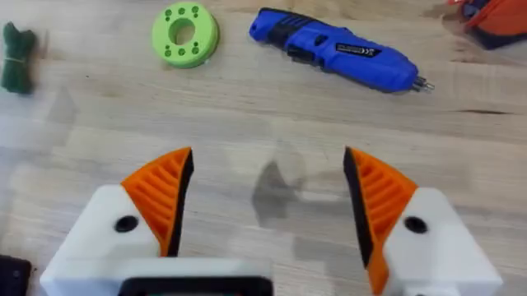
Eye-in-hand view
### open gripper how much for the screwdriver? (in cm) Digits only.
5.2

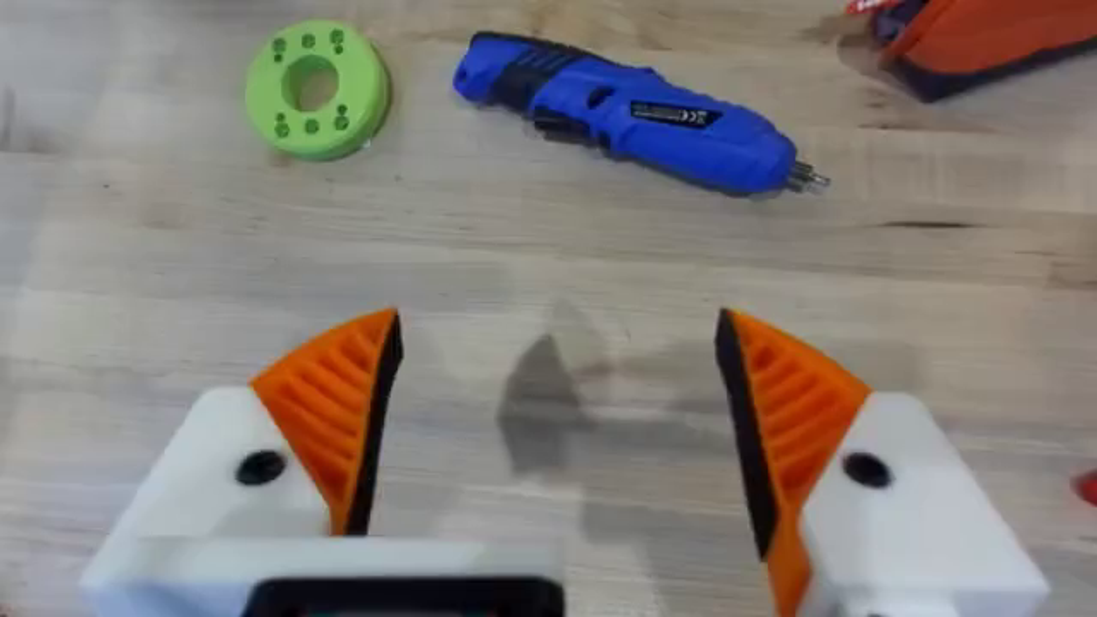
### open gripper how much for the blue screwdriver? (in cm) Digits only.
5.4

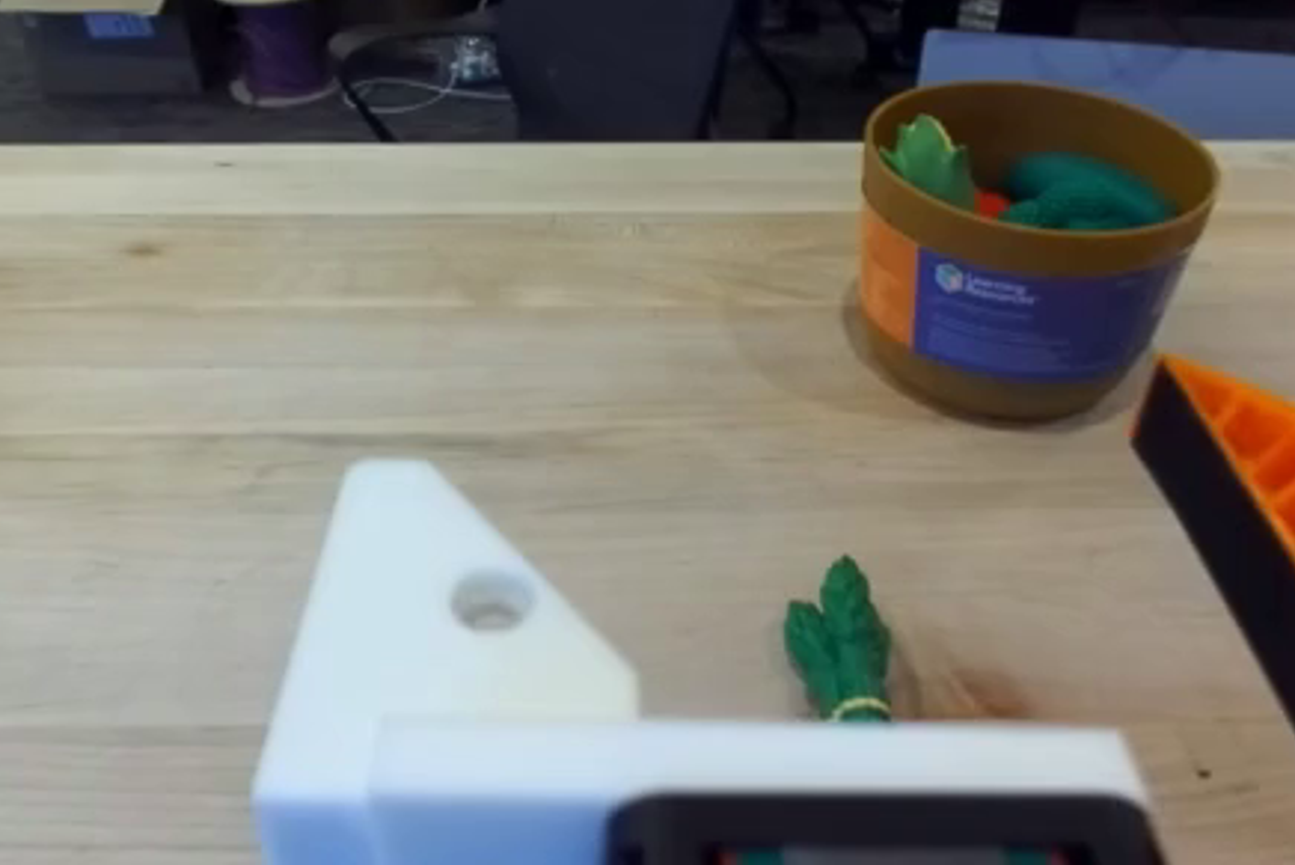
### open gripper how much for the blue bucket? (in cm) Digits only.
12.0

